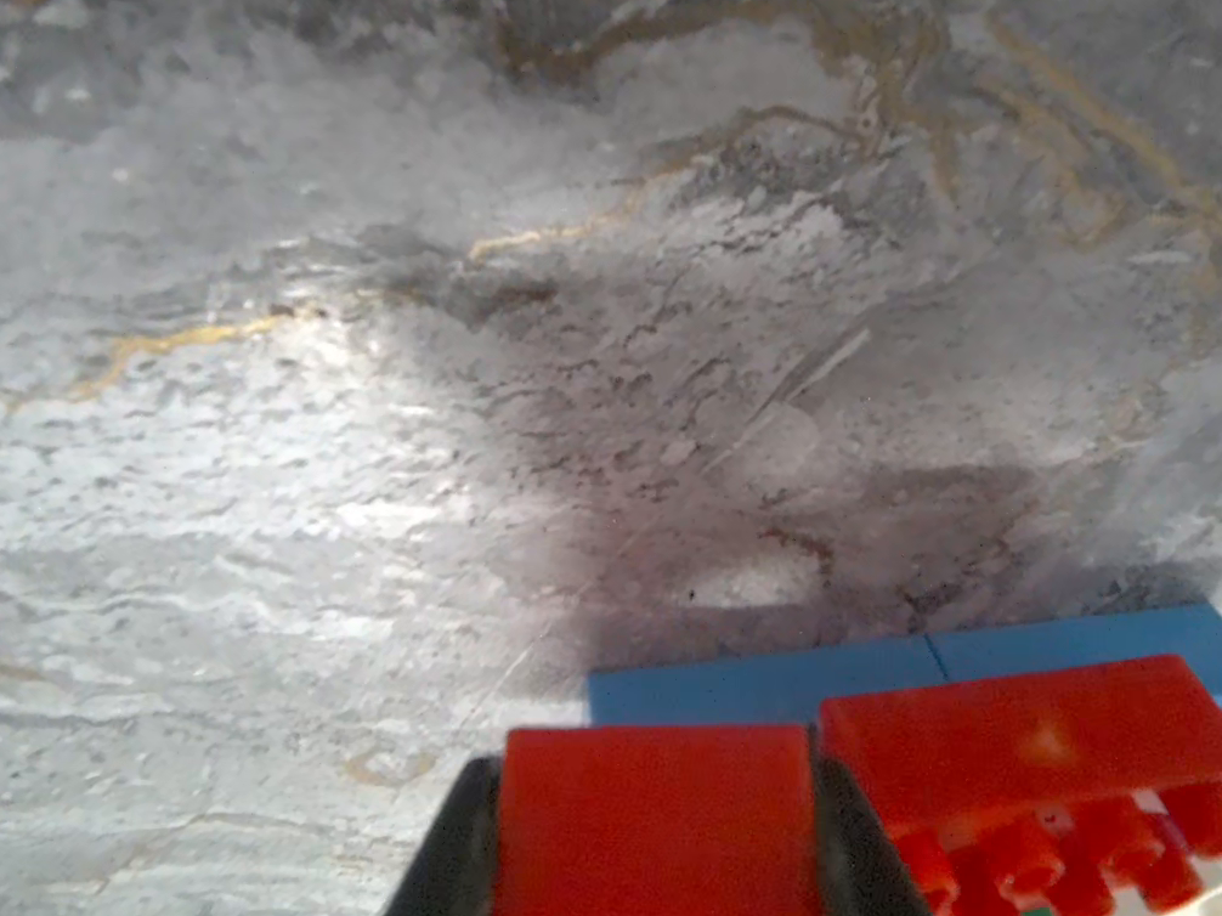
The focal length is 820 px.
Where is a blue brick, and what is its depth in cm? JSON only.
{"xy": [748, 688], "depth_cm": 13.8}
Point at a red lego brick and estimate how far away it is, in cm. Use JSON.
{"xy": [1048, 785], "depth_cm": 12.3}
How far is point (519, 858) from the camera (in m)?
0.08
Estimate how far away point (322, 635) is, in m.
0.12
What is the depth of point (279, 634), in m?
0.12
